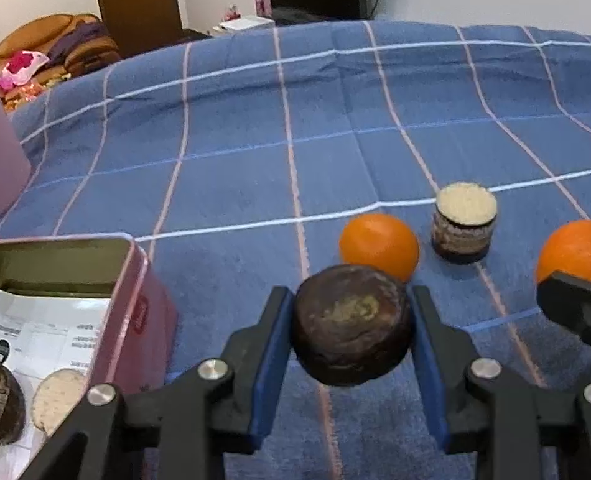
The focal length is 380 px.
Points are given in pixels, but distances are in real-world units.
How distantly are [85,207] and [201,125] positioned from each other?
0.122 metres

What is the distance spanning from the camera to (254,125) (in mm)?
307

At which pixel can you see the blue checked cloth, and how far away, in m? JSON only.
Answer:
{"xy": [298, 162], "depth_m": 0.268}

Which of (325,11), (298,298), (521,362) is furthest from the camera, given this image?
(325,11)

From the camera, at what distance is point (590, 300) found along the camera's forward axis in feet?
0.298

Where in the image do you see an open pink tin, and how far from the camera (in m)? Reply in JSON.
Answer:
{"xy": [137, 311], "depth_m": 0.146}

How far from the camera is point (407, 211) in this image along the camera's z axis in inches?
8.56

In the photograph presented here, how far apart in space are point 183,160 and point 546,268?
26.1 cm

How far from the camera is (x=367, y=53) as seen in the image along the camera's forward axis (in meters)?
0.310

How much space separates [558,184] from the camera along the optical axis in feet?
0.701

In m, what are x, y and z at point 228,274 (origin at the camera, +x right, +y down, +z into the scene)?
(-0.036, 0.019, 0.201)

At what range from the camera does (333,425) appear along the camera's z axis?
0.447 feet

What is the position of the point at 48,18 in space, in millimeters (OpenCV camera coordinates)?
(-2523, -2013, 2652)

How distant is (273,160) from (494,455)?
24.6cm

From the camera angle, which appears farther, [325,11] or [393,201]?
[325,11]

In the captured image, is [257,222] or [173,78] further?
[173,78]

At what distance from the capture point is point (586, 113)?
28.0cm

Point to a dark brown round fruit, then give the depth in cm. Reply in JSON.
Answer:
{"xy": [354, 325], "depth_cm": 10.2}

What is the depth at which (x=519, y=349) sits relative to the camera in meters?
0.143

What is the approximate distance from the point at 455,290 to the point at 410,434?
0.077m
